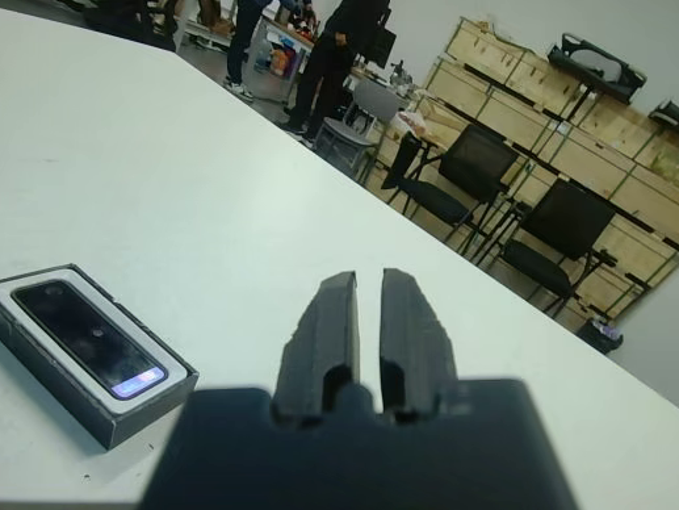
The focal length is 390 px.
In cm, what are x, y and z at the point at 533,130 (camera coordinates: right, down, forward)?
(148.1, -94.3, 298.4)

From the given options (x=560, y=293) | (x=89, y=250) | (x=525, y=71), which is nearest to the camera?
(x=89, y=250)

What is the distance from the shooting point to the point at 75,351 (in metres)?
0.192

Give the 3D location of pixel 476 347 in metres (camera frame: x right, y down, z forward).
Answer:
(0.150, 0.102, 0.413)

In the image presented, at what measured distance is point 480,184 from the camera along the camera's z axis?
2.722 metres

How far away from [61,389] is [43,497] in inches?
1.89

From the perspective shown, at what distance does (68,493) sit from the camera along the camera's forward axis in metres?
0.159

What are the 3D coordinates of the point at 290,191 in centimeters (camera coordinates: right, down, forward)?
(-6.6, -8.6, 55.1)

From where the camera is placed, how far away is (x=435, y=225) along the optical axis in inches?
109.44

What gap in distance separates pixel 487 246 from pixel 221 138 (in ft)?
8.259

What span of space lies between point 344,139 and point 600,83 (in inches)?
71.52

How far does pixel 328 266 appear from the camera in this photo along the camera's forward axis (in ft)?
1.388

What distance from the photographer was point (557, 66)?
2891mm

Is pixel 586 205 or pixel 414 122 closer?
pixel 586 205

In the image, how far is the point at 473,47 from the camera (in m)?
3.231

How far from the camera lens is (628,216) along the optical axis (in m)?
2.688

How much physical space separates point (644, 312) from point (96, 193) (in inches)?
119.56

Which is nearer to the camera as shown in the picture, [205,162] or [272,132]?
[205,162]

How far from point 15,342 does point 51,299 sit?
2.7 cm

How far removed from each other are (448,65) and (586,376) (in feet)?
11.161

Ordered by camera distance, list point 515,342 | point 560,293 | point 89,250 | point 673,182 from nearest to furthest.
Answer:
point 89,250, point 515,342, point 560,293, point 673,182

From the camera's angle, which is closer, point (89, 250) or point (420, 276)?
point (89, 250)

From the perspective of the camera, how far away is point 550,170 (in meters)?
2.943
